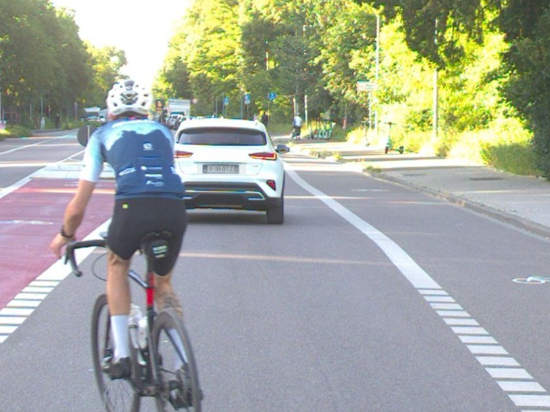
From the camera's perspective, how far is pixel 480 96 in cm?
7761

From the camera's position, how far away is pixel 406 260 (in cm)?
2462

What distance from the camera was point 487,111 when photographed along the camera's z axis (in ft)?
254

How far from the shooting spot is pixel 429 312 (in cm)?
1831

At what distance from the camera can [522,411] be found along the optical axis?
1230 cm

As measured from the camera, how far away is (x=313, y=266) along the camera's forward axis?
23.3m

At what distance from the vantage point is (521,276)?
894 inches
